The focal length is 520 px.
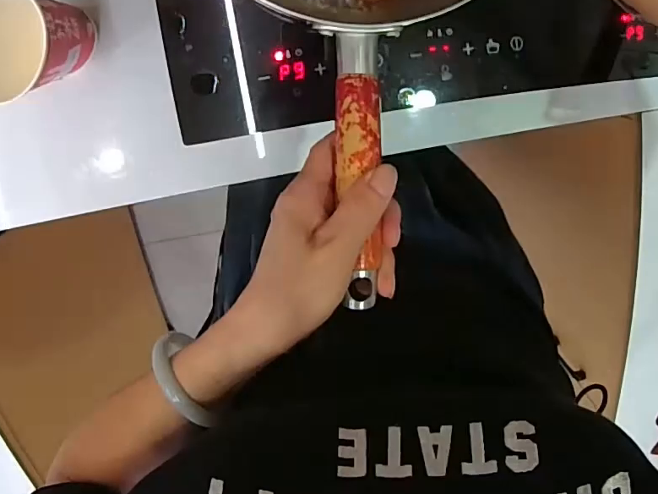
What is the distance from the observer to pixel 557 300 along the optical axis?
2.617ft

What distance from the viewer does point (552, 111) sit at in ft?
1.537

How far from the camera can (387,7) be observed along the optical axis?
1.056 ft

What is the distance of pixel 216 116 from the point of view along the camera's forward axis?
1.179 feet

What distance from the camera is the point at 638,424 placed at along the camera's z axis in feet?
2.114

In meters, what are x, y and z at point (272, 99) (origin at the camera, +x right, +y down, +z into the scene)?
(-0.040, -0.104, 0.355)

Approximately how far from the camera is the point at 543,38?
351mm

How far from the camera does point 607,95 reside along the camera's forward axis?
1.493 ft

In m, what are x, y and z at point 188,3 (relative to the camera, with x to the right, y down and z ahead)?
(-0.101, -0.171, 0.329)

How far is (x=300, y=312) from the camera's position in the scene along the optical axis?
27.1cm

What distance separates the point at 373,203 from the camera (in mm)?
272
